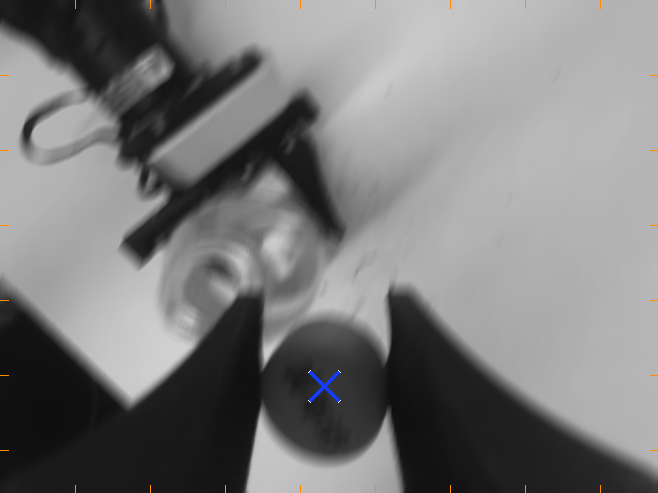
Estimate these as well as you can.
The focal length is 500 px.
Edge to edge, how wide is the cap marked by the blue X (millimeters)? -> 27 millimeters.
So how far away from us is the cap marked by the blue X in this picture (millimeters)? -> 104 millimeters.
